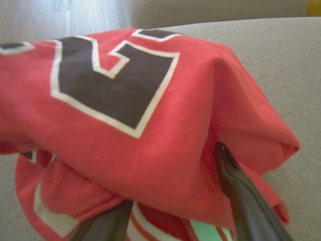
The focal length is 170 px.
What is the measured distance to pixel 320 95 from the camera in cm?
22.6

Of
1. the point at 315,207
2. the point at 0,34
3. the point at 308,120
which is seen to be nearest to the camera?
the point at 315,207

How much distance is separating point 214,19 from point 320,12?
37.1cm

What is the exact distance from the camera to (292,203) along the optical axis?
156mm

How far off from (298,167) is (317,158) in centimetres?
3.3

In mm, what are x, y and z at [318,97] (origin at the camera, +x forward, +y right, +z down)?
(225, 242, -36)

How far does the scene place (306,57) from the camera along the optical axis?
268 mm

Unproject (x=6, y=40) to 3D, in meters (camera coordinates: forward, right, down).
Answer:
(0.836, -0.729, -0.381)

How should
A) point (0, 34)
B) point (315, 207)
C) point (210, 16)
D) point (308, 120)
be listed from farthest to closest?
point (0, 34), point (210, 16), point (308, 120), point (315, 207)

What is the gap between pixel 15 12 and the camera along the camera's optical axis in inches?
37.72

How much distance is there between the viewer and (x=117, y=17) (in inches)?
37.26

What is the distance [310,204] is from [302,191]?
14mm

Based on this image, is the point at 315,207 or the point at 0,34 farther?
the point at 0,34

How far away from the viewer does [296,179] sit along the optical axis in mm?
167

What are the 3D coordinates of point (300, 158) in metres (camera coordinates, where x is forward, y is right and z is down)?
(0.178, 0.165, 0.046)

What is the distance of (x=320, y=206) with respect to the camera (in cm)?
15.4

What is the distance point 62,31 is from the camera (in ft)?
2.851

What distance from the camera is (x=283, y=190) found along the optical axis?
16.1cm

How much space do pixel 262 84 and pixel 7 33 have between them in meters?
1.159

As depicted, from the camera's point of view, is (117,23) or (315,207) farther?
(117,23)

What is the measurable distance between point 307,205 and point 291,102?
0.446 ft

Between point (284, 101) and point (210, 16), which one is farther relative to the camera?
point (210, 16)
